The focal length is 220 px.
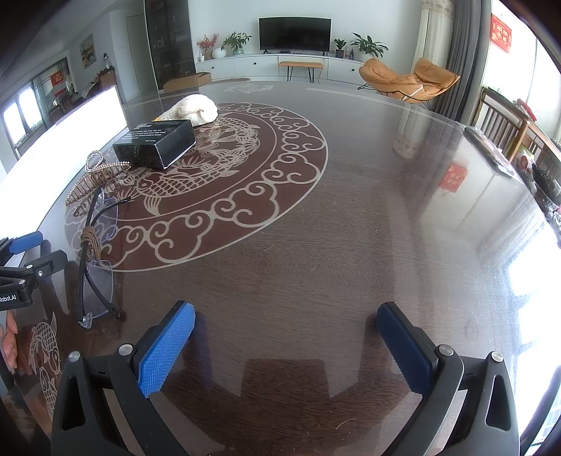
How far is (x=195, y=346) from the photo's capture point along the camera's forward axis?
0.102 m

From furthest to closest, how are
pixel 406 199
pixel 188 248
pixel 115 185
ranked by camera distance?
1. pixel 115 185
2. pixel 406 199
3. pixel 188 248

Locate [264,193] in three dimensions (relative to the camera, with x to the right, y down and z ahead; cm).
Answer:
(-1.6, -3.9, 17.2)

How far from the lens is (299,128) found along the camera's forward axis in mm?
245

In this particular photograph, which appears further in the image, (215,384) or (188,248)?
(188,248)

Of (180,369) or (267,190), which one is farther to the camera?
(267,190)

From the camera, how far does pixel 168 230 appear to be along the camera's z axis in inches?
5.92

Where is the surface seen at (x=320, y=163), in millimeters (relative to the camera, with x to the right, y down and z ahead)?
(35, -74, 197)

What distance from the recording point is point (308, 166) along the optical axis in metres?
0.195

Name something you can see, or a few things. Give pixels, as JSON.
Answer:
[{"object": "glasses", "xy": [92, 260]}]

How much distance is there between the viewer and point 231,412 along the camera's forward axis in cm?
8.2

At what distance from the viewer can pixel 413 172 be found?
19.7cm

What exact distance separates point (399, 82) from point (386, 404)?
1899 millimetres

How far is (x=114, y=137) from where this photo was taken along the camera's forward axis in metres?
0.292

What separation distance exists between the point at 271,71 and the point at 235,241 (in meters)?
2.854

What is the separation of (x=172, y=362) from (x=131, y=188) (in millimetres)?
193

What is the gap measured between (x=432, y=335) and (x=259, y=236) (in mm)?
133

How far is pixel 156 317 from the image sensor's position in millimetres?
110
